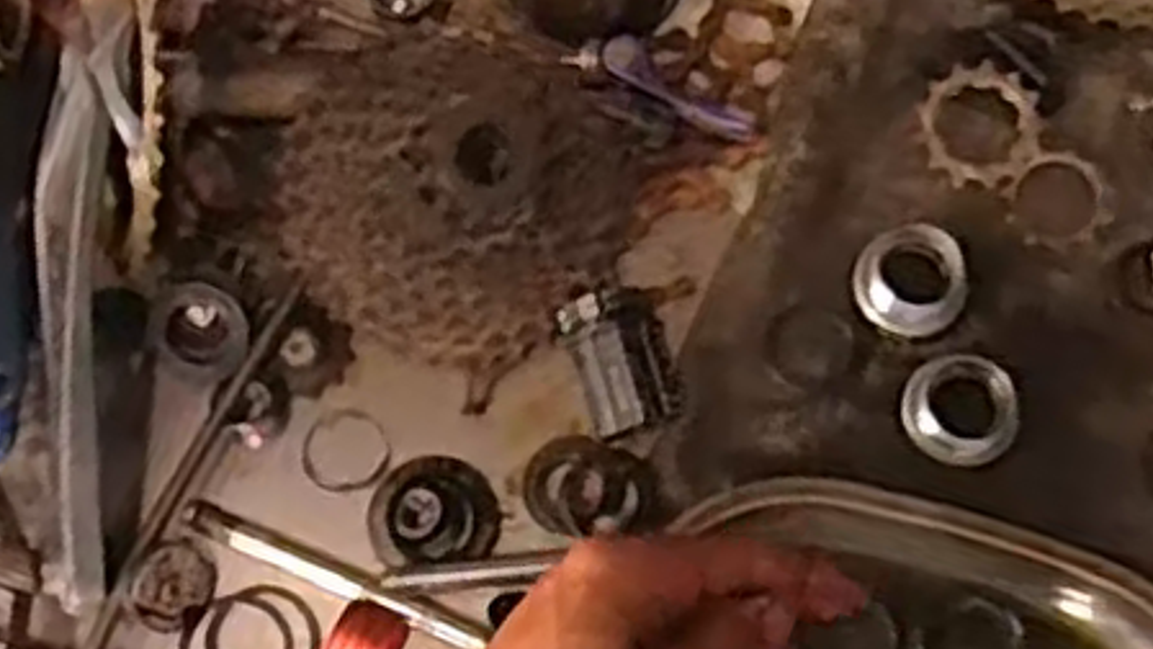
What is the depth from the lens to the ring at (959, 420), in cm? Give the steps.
Opposite edges: (897, 412), (1021, 412)
True size parallel to the image plane: about 4.7 cm
Apparent size = 1021 - 897 = 124 px
Focal length: about 1500 px
Distance = focal length * true size / apparent size = 1500 * 4.7 / 124 = 56.9 cm
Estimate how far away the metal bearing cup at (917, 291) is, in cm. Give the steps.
Opposite edges: (909, 224), (909, 344)
True size parallel to the image plane: about 4.7 cm
Apparent size = 344 - 224 = 120 px
Distance = focal length * true size / apparent size = 1500 * 4.7 / 120 = 58.8 cm
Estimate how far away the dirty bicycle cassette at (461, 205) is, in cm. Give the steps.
Opposite edges: (272, 193), (642, 193)
True size parallel to the image plane: about 14.0 cm
Apparent size = 642 - 272 = 370 px
Distance = focal length * true size / apparent size = 1500 * 14.0 / 370 = 56.8 cm
